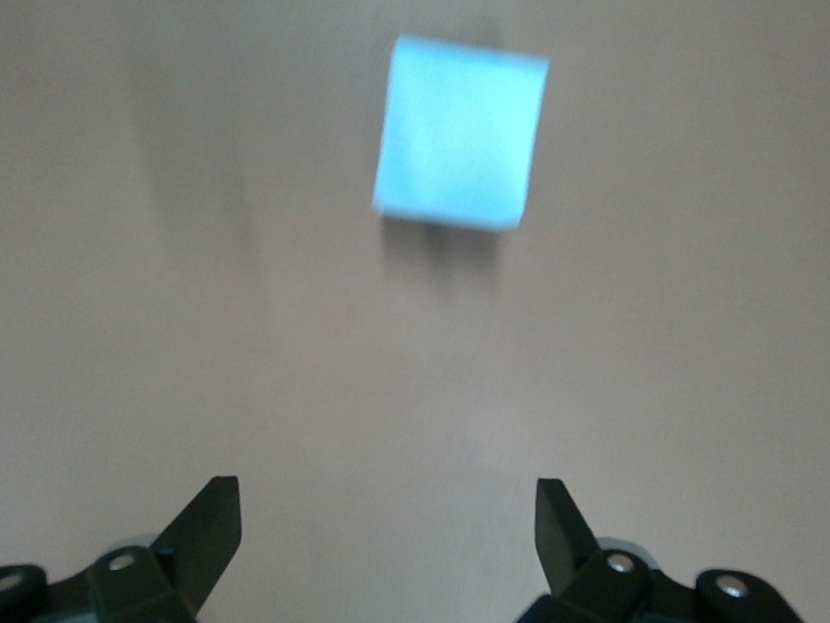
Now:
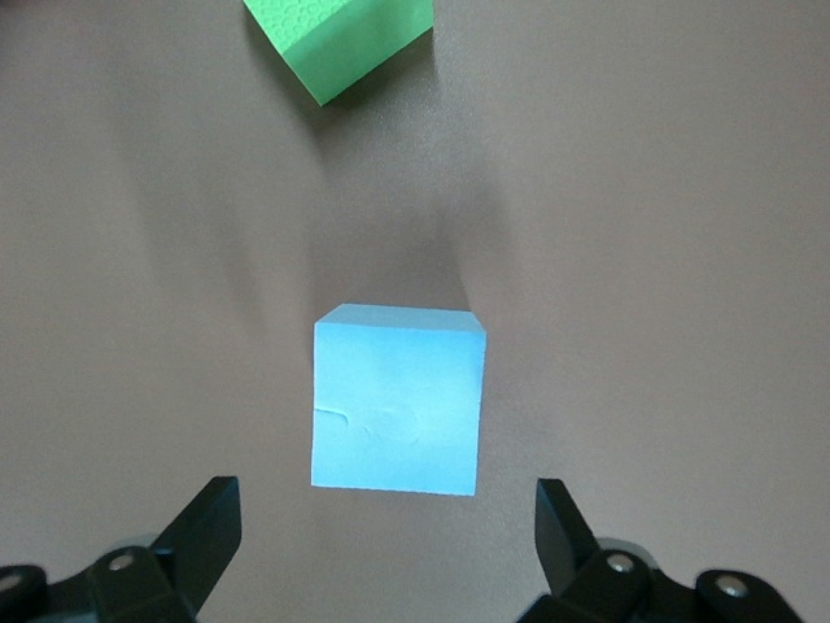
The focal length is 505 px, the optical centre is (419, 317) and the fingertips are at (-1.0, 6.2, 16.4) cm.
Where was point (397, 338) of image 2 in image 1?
[468, 60]
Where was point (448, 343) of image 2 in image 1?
[513, 67]
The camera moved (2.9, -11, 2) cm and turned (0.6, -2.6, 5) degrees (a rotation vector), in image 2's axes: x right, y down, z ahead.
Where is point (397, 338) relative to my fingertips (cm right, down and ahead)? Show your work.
Same point in image 1: (468, 60)
Lens distortion: small
Corrected for the turn = (468, 60) rotated by (-0.6, 2.6, -5) degrees = (468, 61)
Parallax in y = 61 - 338 = -277 px
Pixels from centre = 61 - 317 = -256 px
Depth = (focal length * move down - pixels from centre * move ahead) / parallax = (505 * (-11) - (-256) * 2) / (-277) = (-5555 - (-512)) / (-277) = -5043 / (-277) = 18.2 cm
Right of the camera = (x - centre x) * depth / focal length = (397 - 419) * 18.2 / 505 = -0.8 cm
Down from the camera = (y - centre y) * depth / focal length = (338 - 317) * 18.2 / 505 = 0.8 cm
From the fingertips = (right, down, depth) - fingertips = (-0.8, 0.8, 18.2) - (-1.0, 6.2, 16.4) = (0.2, -5.4, 1.8) cm
Between the fingers? no
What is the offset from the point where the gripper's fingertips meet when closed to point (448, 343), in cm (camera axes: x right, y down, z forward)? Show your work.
Same point in image 1: (513, 67)
Lens distortion: small
Corrected for the turn = (513, 67) rotated by (-0.6, 2.6, -5) degrees = (514, 63)
Parallax in y = 63 - 343 = -280 px
Pixels from centre = 63 - 317 = -254 px
Depth = (focal length * move down - pixels from centre * move ahead) / parallax = (505 * (-11) - (-254) * 2) / (-280) = (-5555 - (-508)) / (-280) = -5047 / (-280) = 18.0 cm
Right of the camera = (x - centre x) * depth / focal length = (448 - 419) * 18.0 / 505 = 1.0 cm
Down from the camera = (y - centre y) * depth / focal length = (343 - 317) * 18.0 / 505 = 0.9 cm
From the fingertips = (right, down, depth) - fingertips = (1.0, 0.9, 18.0) - (-1.0, 6.2, 16.4) = (2.0, -5.3, 1.6) cm
Between the fingers? no
